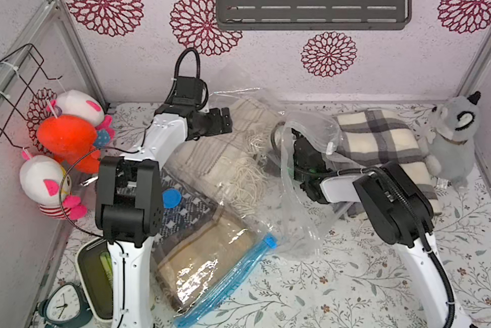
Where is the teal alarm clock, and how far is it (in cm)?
(68, 307), 79.6 cm
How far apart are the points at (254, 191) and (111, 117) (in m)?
0.551
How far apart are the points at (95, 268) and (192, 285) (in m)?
0.221
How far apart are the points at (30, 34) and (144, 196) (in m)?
0.560
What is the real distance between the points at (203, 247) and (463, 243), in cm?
63.9
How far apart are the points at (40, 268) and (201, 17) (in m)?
0.766
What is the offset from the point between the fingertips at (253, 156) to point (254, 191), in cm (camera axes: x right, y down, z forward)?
0.6, 8.9, -7.0
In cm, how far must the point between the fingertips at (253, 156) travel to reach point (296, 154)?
19.3
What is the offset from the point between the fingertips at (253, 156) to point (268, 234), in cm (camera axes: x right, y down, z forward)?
4.2, 17.9, -16.5
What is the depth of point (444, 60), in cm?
116.0
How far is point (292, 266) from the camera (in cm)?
89.7
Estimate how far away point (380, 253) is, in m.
0.917
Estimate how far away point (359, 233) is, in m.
0.950
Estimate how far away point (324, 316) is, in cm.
82.5
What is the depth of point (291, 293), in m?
0.858
